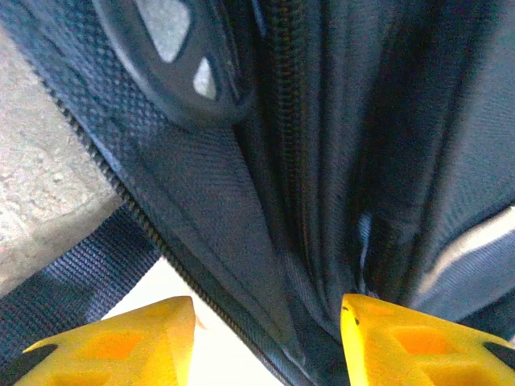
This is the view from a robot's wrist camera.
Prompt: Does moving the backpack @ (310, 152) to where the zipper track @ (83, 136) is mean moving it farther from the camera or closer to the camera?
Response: Closer.

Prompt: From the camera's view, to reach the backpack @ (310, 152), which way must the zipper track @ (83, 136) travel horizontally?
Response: Right.

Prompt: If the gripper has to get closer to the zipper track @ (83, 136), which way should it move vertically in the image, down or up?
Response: Up.

